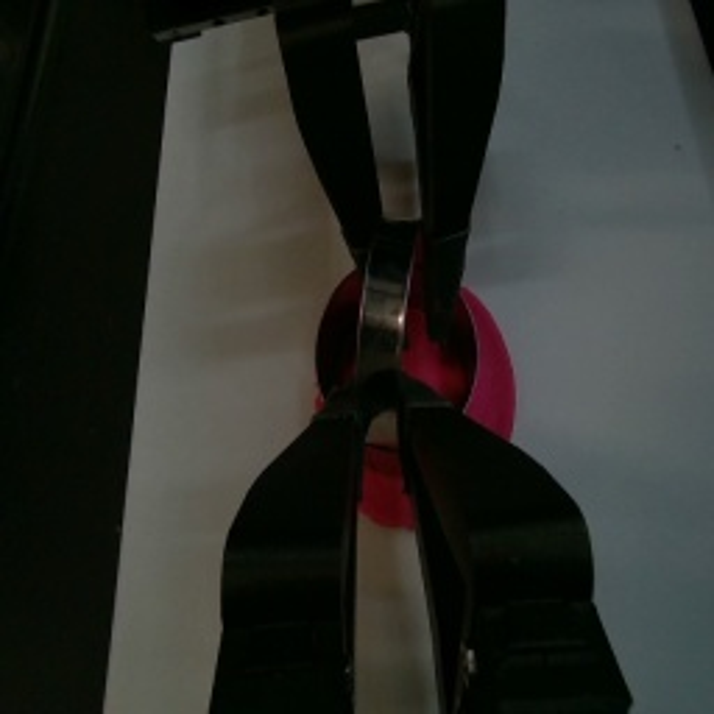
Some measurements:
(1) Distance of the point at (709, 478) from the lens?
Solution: 17.0 cm
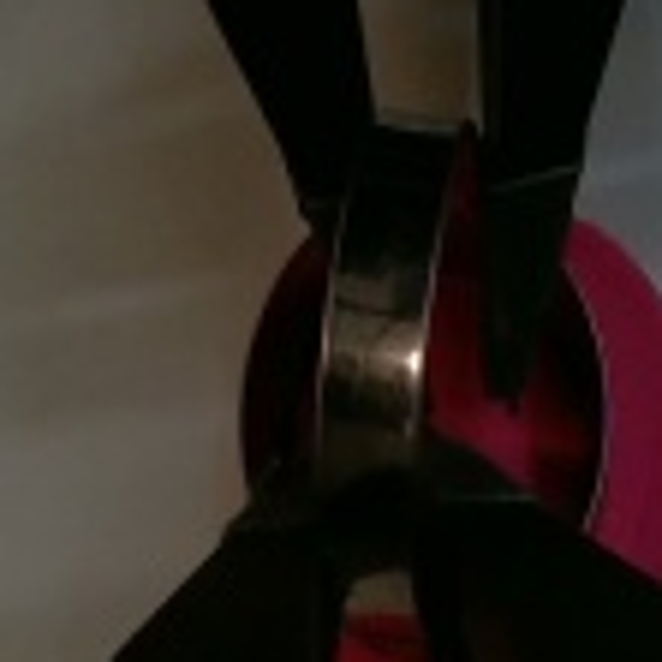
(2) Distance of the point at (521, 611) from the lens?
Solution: 9.6 cm
